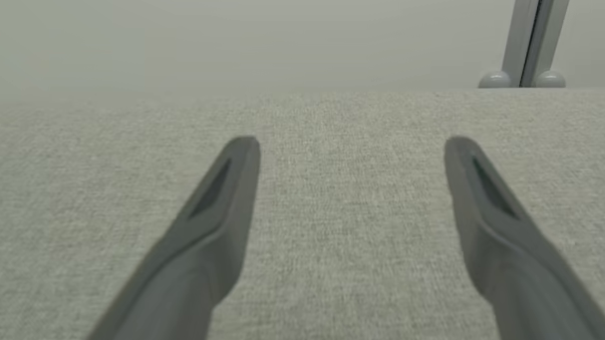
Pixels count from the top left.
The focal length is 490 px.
Measure how much further back the spot at (255,84) is relative to the spot at (104,113).
A) 32.1 cm
B) 54.0 cm
A
Checking: how far is the spot at (588,191) from my camera right now?
A) 10.2 cm
B) 18.9 cm
C) 35.0 cm
D) 64.9 cm
B
What's the camera's distance to the spot at (49,111)?
A) 16.0 cm
B) 28.6 cm
B
What depth would a depth sensor at the camera report for the spot at (413,100)?
A) 54.6 cm
B) 27.7 cm
C) 107.7 cm
D) 14.1 cm
B
Calculate the distance from the spot at (413,100) to the spot at (588,191).
A) 61.9 cm
B) 11.4 cm
C) 35.2 cm
D) 20.1 cm
B
